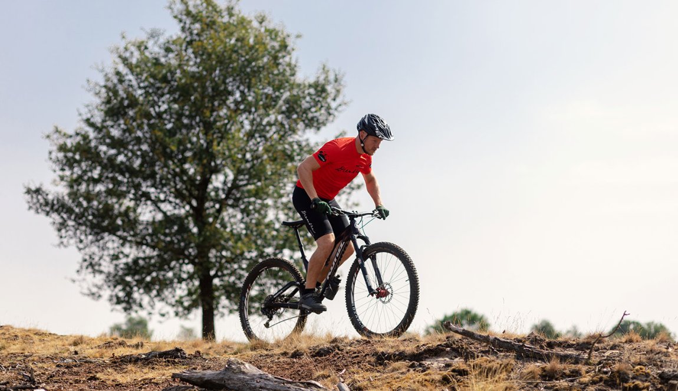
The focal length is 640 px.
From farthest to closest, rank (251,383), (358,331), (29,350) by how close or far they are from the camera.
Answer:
1. (29,350)
2. (358,331)
3. (251,383)

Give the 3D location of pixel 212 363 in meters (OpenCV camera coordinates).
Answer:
(-1.60, 2.12, 8.05)

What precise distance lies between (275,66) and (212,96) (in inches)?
89.3

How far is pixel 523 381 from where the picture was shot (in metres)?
5.71

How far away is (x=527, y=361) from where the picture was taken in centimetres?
628

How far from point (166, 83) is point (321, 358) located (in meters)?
14.8

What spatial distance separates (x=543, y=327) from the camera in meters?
8.66

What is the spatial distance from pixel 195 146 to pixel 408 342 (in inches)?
517

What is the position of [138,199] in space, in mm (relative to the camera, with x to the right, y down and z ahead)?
(-6141, 126, 19516)

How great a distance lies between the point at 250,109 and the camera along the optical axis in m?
20.0

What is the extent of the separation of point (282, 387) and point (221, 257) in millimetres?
13131

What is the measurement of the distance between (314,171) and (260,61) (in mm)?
12450

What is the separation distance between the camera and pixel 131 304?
773 inches

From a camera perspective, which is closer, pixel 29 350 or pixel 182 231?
pixel 29 350

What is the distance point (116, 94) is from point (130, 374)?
13989mm

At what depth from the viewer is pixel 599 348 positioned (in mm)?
6793

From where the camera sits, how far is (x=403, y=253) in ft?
25.4

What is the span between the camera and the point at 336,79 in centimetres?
2172

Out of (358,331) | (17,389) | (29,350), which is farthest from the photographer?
(29,350)

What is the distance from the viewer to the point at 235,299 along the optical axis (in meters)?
19.2

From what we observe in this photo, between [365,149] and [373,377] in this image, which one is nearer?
[373,377]

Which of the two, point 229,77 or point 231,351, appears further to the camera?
point 229,77

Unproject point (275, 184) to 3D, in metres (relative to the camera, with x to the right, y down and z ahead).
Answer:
(-1.92, -0.34, 19.11)
